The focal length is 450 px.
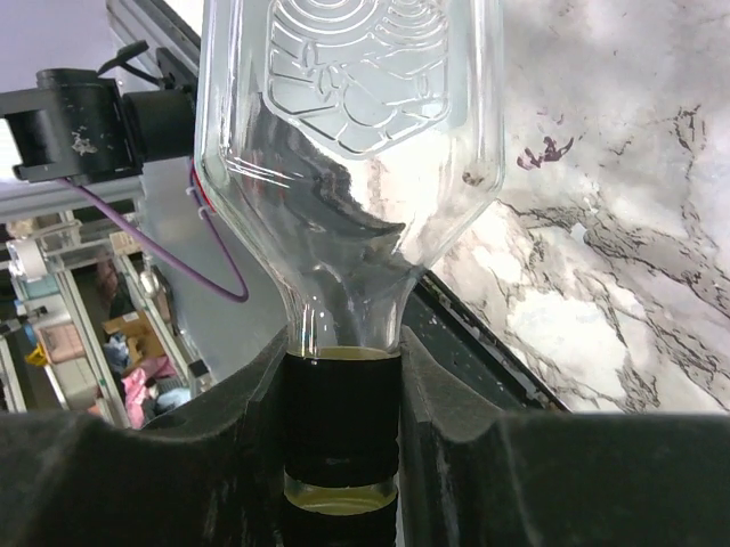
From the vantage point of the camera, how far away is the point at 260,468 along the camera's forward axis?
0.287 feet

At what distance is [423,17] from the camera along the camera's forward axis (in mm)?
104

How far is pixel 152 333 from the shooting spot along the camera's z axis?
7.053 ft

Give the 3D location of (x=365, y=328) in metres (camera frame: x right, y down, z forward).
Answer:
(-0.001, 0.013, 0.115)

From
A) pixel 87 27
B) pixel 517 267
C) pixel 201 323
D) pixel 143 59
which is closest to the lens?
pixel 517 267

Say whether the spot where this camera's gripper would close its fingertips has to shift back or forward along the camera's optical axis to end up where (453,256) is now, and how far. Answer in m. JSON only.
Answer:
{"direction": "forward", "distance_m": 0.085}

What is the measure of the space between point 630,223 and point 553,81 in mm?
60

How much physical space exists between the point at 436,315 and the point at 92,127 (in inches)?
11.92

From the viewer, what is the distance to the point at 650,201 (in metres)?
0.152

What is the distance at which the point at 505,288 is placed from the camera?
21.3cm

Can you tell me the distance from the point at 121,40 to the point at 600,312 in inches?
25.99

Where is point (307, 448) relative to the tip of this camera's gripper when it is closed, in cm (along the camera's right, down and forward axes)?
(-0.9, 2.1, -4.4)

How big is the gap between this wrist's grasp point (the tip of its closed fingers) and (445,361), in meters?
0.129

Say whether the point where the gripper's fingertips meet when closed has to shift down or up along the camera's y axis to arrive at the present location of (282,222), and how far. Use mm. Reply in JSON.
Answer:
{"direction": "up", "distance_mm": 32}

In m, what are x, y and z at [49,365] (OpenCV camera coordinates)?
(-1.436, 0.399, 1.989)

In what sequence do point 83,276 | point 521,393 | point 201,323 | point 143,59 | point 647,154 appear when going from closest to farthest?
point 647,154 → point 521,393 → point 143,59 → point 201,323 → point 83,276

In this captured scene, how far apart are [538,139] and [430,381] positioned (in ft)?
0.409

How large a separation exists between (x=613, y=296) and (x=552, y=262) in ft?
0.090

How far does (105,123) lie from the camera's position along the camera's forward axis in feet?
1.161

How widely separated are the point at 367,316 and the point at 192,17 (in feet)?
1.305

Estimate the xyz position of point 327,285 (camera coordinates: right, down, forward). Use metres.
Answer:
(-0.010, 0.002, 0.113)

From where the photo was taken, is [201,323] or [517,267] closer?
[517,267]

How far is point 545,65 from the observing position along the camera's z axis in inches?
6.51

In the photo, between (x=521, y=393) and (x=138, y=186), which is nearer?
(x=521, y=393)

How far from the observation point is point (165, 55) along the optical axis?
17.65 inches

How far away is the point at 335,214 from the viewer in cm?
10.5
